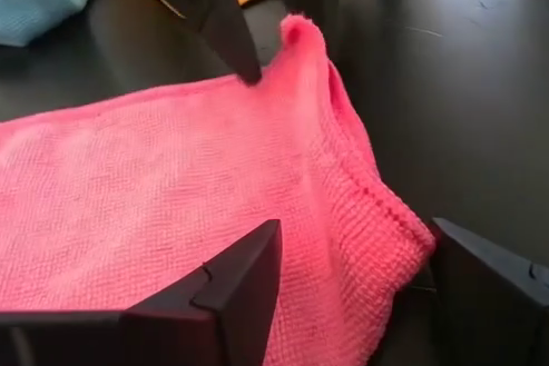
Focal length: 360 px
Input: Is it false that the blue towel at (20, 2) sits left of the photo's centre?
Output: No.
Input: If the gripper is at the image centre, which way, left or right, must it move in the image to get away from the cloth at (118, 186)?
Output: Right.
